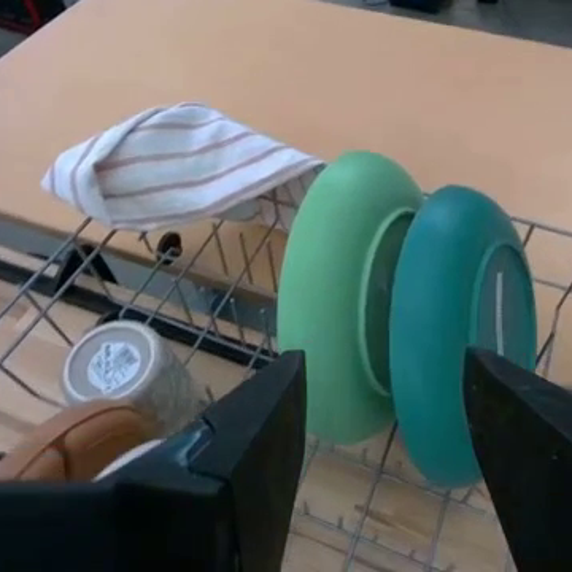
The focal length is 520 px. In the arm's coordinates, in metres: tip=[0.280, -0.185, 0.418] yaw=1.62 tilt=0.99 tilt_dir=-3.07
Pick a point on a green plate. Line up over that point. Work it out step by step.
Green plate: pixel (343, 318)
Going straight down, the gripper lands: below the image
Gap right in the image ≈ -0.022 m
Gap up in the image ≈ 0.145 m
Image right, in the arm's axes = (cos(yaw), sin(yaw)) = (cos(1.62), sin(1.62)) = (-0.049, 0.999)
Image up, in the arm's axes = (-sin(yaw), cos(yaw)) = (-0.999, -0.049)
Move = gap right × image right + gap up × image up = -0.022 × (-0.049, 0.999) + 0.145 × (-0.999, -0.049) = (-0.144, -0.029) m
Goal = tip + move = (0.280, -0.185) + (-0.144, -0.029) = (0.136, -0.214) m
Distance to move = √((-0.144)² + (-0.029)²) = 0.147 m
Lined up to begin with (within 0.02 m)? 0.147 ≥ 0.02, so no
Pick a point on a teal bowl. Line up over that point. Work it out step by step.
Teal bowl: pixel (463, 331)
Going straight down, the gripper lands: below the image
Gap right in the image ≈ 0.060 m
Gap up in the image ≈ 0.133 m
Image right, in the arm's axes = (cos(yaw), sin(yaw)) = (cos(1.62), sin(1.62)) = (-0.049, 0.999)
Image up, in the arm's axes = (-sin(yaw), cos(yaw)) = (-0.999, -0.049)
Move = gap right × image right + gap up × image up = 0.060 × (-0.049, 0.999) + 0.133 × (-0.999, -0.049) = (-0.136, 0.053) m
Goal = tip + move = (0.280, -0.185) + (-0.136, 0.053) = (0.144, -0.132) m
Distance to move = √((-0.136)² + 0.053²) = 0.146 m
Lined up to begin with (within 0.02 m)? 0.146 ≥ 0.02, so no
